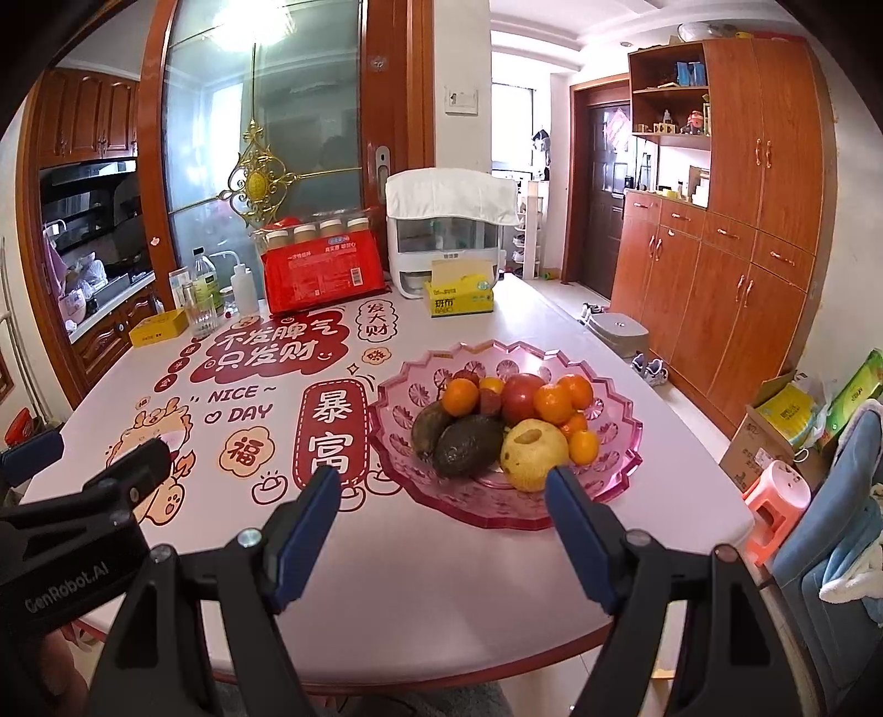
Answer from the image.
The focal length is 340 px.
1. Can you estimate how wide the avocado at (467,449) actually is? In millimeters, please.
Approximately 64 mm.
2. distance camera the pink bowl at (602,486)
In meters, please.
Looks like 0.259 m.
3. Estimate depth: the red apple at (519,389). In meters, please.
0.364 m or so.
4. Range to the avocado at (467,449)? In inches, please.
Somewhere near 12.3 in.
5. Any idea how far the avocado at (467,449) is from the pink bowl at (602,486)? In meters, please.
Straight line: 0.129 m.
